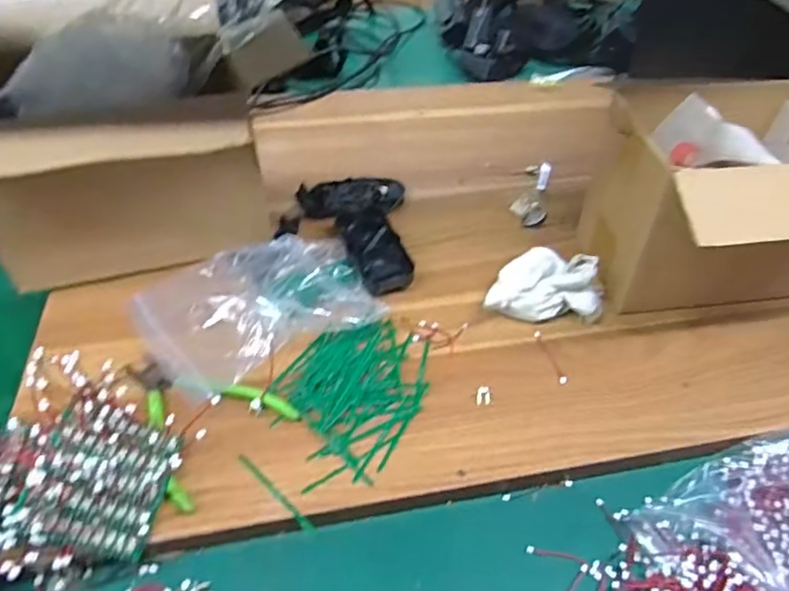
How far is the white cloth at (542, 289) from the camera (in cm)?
57.2
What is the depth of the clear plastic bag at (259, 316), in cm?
54.1
